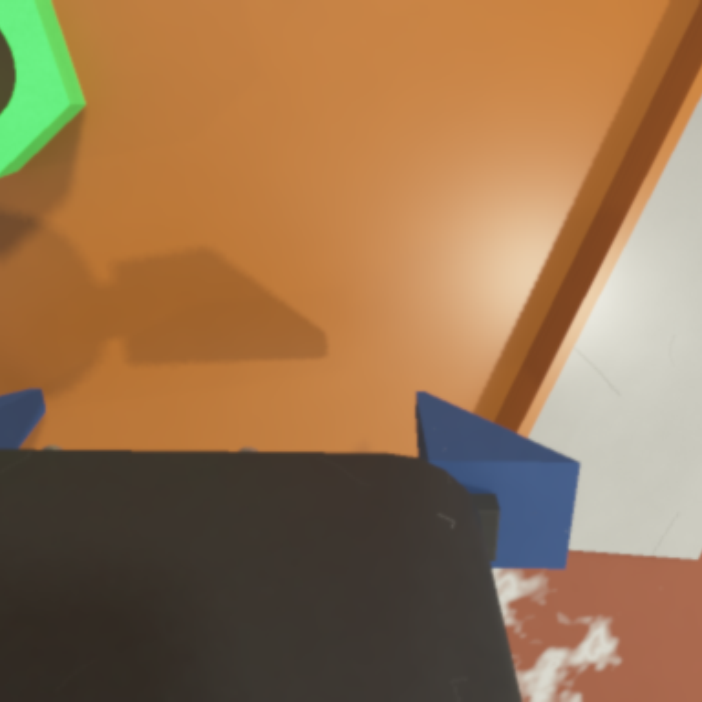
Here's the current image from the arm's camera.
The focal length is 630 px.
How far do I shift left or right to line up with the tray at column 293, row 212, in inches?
0.6 inches to the right
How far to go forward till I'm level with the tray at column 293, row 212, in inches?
0.8 inches
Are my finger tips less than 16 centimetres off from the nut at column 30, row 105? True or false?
true
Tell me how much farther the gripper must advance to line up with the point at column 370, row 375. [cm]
2.5 centimetres
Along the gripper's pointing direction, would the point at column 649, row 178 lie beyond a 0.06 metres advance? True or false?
false
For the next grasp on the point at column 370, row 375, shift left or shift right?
right
